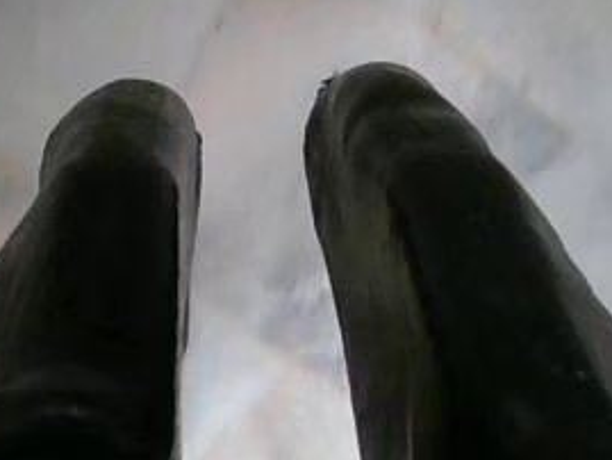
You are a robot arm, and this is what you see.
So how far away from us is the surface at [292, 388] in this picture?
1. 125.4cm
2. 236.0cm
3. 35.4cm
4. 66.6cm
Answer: 4. 66.6cm
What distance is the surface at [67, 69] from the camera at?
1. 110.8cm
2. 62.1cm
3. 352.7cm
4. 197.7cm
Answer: 2. 62.1cm
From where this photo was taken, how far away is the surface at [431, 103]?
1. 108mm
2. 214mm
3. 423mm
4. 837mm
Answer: 1. 108mm
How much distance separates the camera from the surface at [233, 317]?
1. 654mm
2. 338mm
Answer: 1. 654mm
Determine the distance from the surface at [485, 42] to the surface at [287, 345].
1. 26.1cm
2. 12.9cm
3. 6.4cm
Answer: 1. 26.1cm
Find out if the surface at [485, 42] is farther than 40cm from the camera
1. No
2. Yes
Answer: 2. Yes
